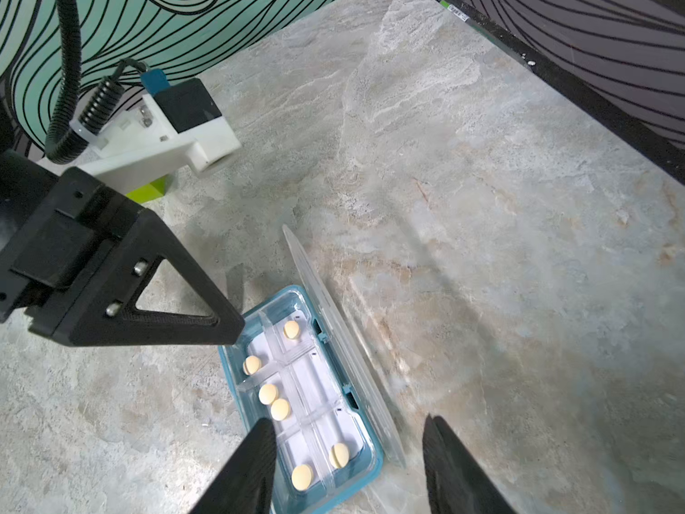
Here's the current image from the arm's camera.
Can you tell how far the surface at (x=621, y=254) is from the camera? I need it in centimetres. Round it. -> Approximately 20 centimetres.
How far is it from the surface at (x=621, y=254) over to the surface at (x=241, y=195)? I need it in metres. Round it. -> Approximately 0.29 metres.
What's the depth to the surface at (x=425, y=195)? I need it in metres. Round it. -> Approximately 0.24 metres.
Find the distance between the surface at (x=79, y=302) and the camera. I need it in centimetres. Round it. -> Approximately 14 centimetres.
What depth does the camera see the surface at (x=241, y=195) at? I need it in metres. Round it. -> Approximately 0.28 metres.
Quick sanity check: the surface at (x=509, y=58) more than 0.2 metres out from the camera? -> Yes.
